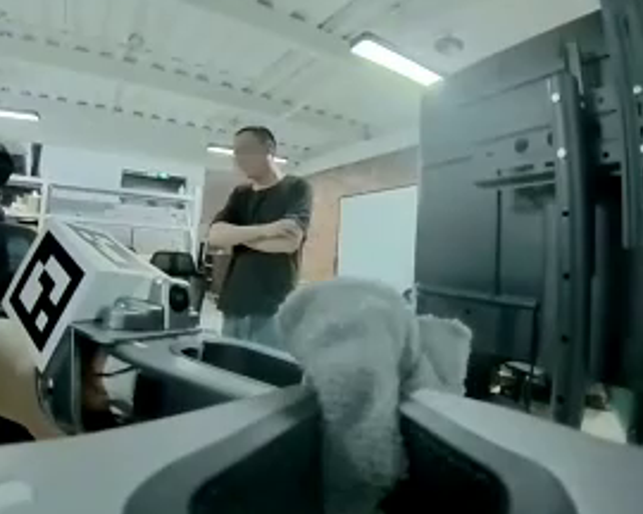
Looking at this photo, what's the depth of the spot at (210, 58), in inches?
approximately 119.5 in
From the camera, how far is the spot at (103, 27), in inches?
approximately 97.0 in
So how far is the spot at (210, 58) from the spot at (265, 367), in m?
approximately 3.556 m
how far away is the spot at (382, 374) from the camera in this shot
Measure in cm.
approximately 10.0 cm
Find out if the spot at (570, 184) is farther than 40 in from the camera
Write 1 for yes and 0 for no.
0
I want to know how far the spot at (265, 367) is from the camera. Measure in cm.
approximately 22.6 cm
